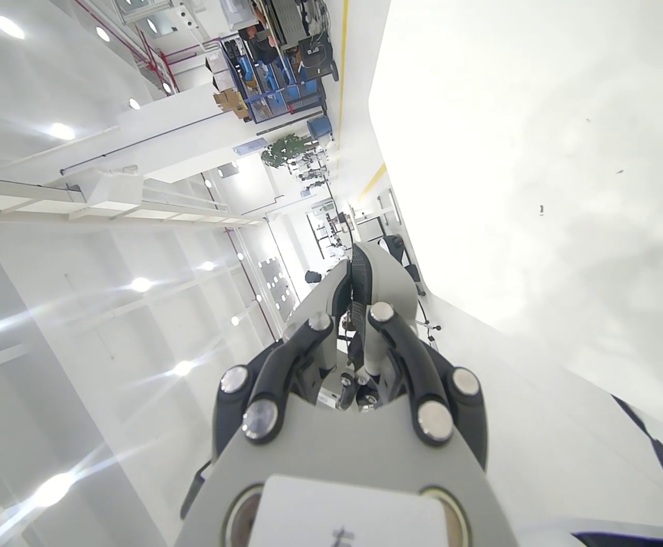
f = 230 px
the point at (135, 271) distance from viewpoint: 183.8 in
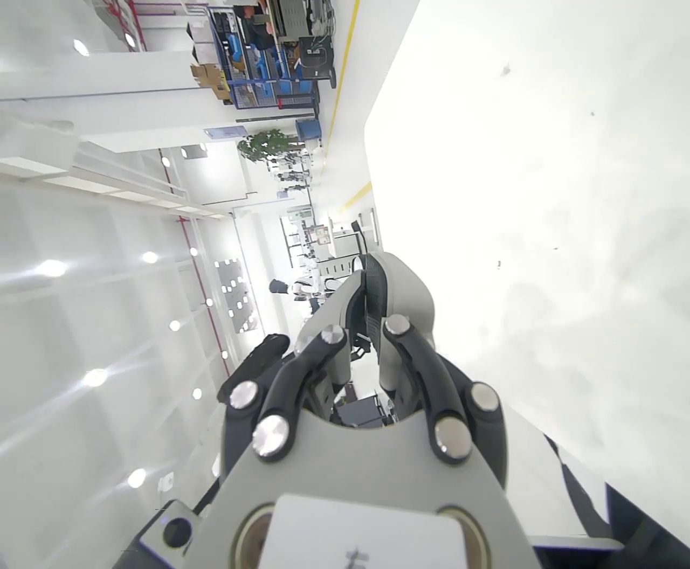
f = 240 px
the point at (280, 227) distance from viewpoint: 270.9 in
